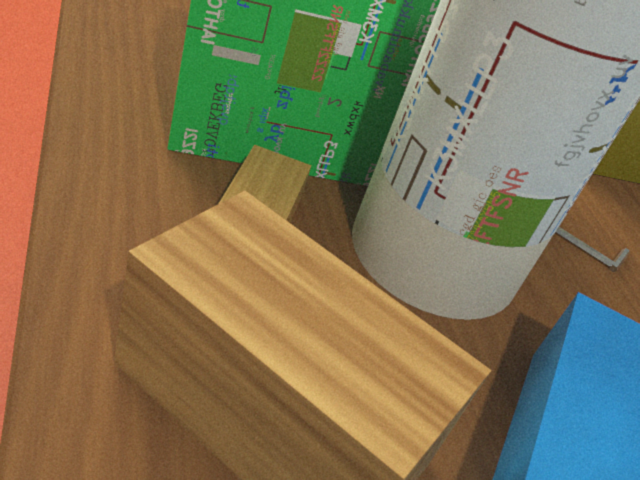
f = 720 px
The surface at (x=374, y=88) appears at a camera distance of 30.4 cm.
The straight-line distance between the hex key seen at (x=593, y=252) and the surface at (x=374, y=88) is 13.5 cm.
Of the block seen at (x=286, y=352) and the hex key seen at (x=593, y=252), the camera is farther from the hex key.
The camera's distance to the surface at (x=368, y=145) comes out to 32.3 cm.
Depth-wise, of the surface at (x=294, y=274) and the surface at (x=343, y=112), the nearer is the surface at (x=294, y=274).
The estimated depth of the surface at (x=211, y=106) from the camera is 30.5 cm.
